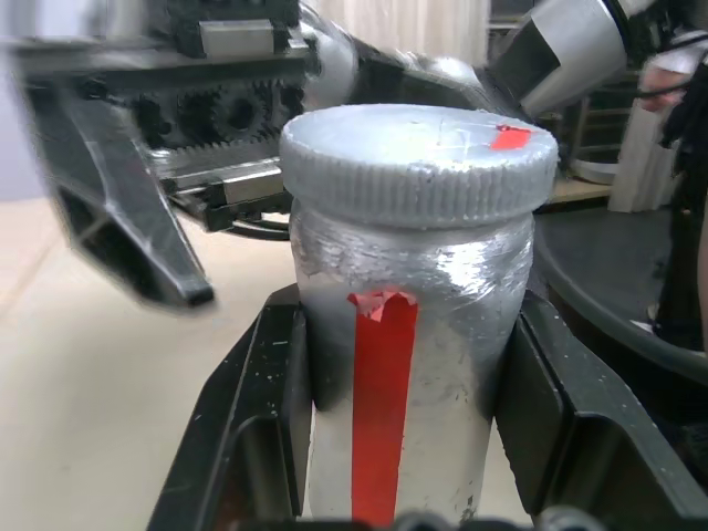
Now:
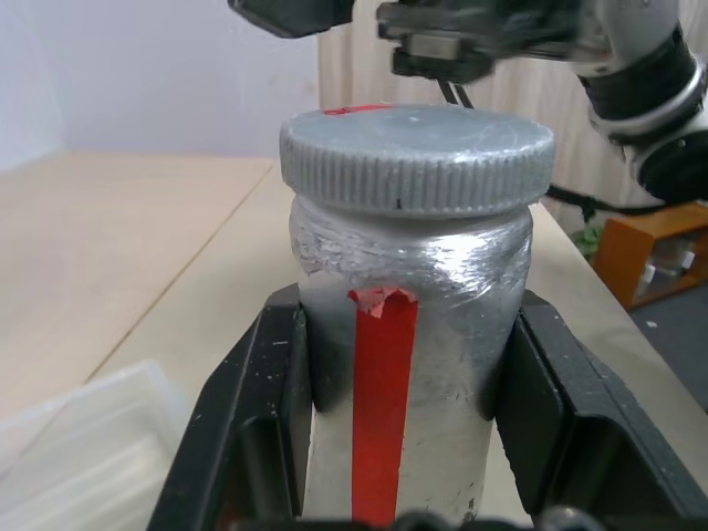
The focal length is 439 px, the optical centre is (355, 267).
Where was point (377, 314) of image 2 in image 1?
moved
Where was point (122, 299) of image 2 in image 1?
out of view
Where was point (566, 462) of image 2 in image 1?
on the gripper
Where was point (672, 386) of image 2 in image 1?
hidden
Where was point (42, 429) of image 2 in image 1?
out of view
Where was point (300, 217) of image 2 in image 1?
moved
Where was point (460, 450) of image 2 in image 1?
on the gripper
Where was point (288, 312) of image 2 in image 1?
on the gripper
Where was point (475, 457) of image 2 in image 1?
on the gripper
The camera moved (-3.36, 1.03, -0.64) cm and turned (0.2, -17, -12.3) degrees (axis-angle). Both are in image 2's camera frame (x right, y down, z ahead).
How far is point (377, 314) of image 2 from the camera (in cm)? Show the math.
Match in image 1: it moved, so can't triangulate
Estimated depth ≈ 6.6 cm
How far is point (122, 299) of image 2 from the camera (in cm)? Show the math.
Match in image 1: out of view, so can't triangulate
Estimated depth ≈ 36.7 cm
